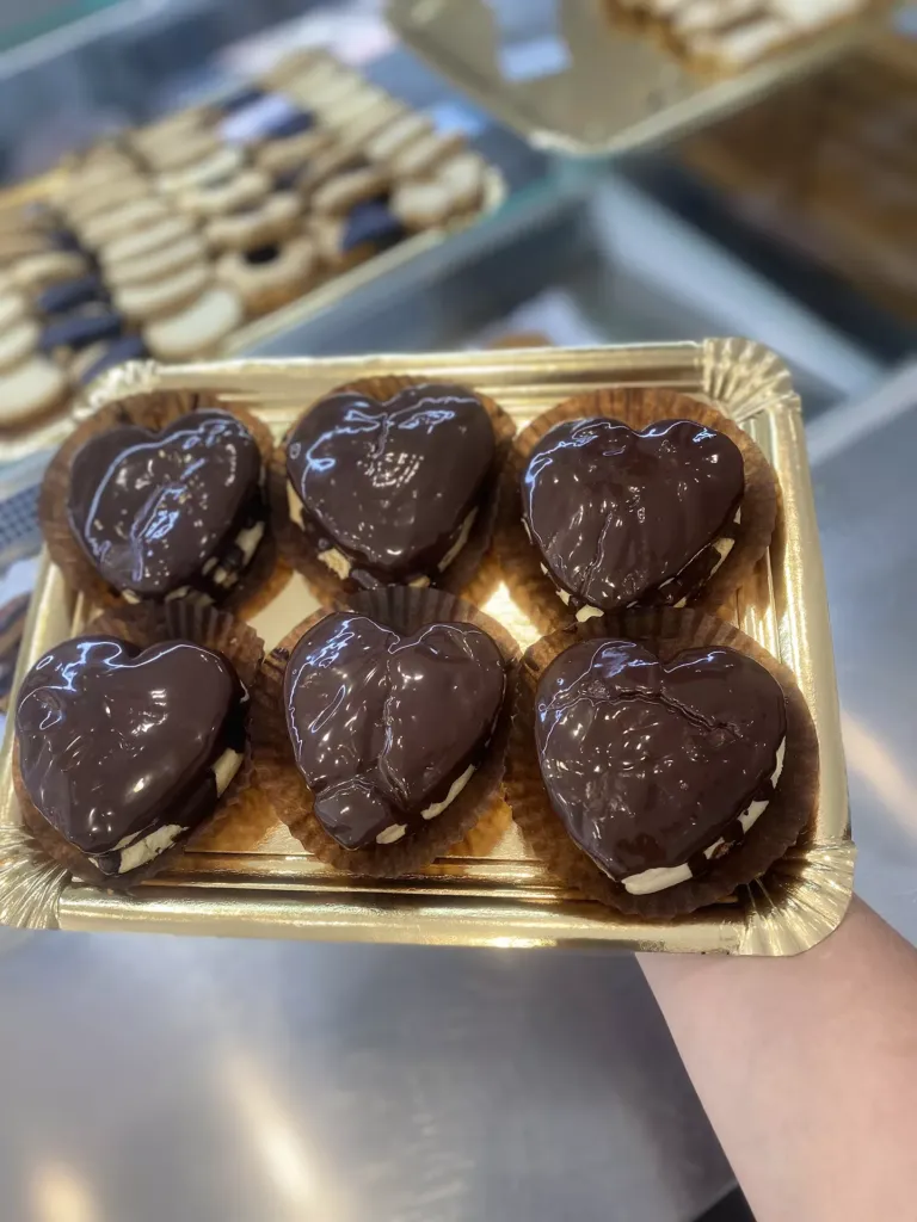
1. How far is the brown paper cupcake liner located at column 745, row 852 from me, looking through this camera (inches)? Tell me briefly.
16.3 inches, roughly.
2. Compute the depth of the beige cookie located at column 157, row 263 in camera coordinates. Measure in inches. Tell me briefly.
About 27.7 inches.
3. width of the heart-shaped chocolate pastry located at column 658, row 755 (inches)? Tell me briefly.
Looks like 2.8 inches.
4. I'm about to grab the brown paper cupcake liner located at column 745, row 852. How wide is it (inches)? Tell me briefly.
Something like 3.6 inches.
5. Camera-to-heart-shaped chocolate pastry located at column 658, row 755 range (inches)? Tell me briefly.
About 15.6 inches.
